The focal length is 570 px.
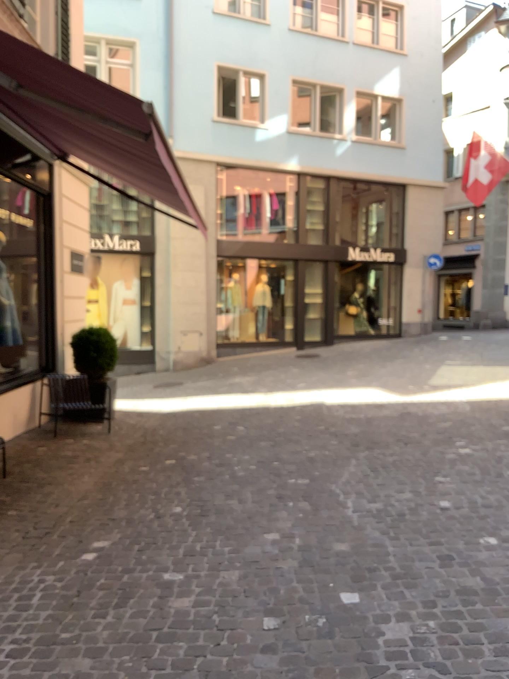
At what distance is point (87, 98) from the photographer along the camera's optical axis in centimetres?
356

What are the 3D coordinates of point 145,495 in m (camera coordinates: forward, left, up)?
(4.52, 0.87, -1.25)

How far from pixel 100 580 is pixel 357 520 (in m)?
1.67

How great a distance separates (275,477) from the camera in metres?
4.77

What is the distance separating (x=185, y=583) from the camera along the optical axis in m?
3.00

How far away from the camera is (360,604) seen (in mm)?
2678

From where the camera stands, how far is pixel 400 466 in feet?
16.0

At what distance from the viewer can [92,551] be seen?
349cm

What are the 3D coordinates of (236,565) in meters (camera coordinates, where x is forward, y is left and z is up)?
(3.19, 0.11, -1.27)

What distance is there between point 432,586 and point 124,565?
1683mm

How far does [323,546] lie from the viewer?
3381mm

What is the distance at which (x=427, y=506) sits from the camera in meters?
3.97

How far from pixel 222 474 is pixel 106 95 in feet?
10.1

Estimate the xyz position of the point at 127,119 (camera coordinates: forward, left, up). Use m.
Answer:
(3.58, 0.80, 1.37)

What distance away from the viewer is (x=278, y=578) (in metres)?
3.00

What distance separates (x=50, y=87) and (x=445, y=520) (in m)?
3.74
